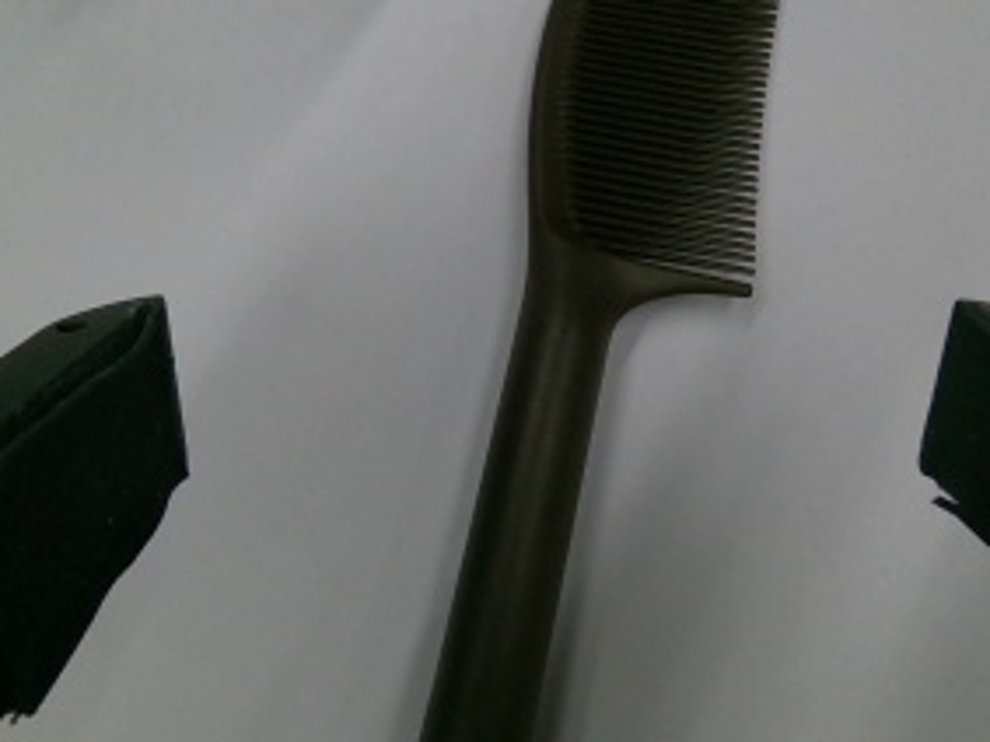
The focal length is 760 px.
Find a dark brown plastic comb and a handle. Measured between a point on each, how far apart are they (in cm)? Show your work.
Dark brown plastic comb: pixel (652, 68), depth ≈ 16.6 cm
Handle: pixel (491, 663), depth ≈ 13.0 cm
Offset across the image ≈ 11.9 cm
Depth offset = 16.6 − 13.0 = 3.6 cm
Distance = √(offset across the image² + depth offset²) = √(11.9² + 3.6²) = 12.4 cm
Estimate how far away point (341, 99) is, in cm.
18.1
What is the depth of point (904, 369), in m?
0.146
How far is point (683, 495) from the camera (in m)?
0.144
